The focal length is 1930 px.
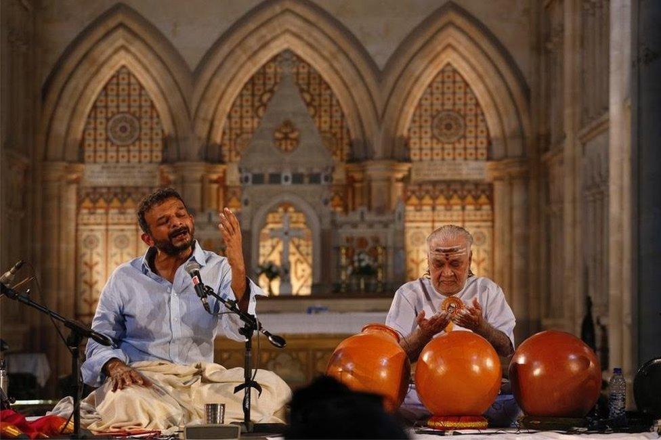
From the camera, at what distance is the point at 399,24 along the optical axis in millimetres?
24890

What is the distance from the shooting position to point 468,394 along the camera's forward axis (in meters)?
7.92

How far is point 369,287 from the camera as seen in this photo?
22988mm

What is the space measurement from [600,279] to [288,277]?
421cm

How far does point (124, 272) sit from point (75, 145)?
16690 mm

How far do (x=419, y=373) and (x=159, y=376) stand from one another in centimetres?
113

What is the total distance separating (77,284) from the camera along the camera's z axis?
25164 millimetres

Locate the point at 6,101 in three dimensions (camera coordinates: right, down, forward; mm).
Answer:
(-3826, -1395, 22827)

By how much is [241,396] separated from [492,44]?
664 inches

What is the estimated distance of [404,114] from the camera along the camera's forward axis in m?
25.0

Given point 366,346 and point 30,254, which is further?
point 30,254

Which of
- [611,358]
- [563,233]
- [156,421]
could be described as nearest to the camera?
[156,421]

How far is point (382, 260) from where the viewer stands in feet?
76.6

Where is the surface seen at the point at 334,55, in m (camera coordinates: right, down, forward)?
(0.05, -2.13, 24.94)

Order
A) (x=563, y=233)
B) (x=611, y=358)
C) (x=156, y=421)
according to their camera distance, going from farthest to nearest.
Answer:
(x=563, y=233) → (x=611, y=358) → (x=156, y=421)

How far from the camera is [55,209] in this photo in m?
24.7

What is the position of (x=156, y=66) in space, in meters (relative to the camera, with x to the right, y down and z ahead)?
(-2.25, -1.99, 25.04)

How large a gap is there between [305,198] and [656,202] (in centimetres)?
964

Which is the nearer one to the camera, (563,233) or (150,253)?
(150,253)

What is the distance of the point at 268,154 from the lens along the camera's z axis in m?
23.5

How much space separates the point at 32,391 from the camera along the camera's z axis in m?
19.1

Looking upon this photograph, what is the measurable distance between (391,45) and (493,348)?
55.2 ft

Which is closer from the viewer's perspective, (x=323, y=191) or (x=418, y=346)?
(x=418, y=346)
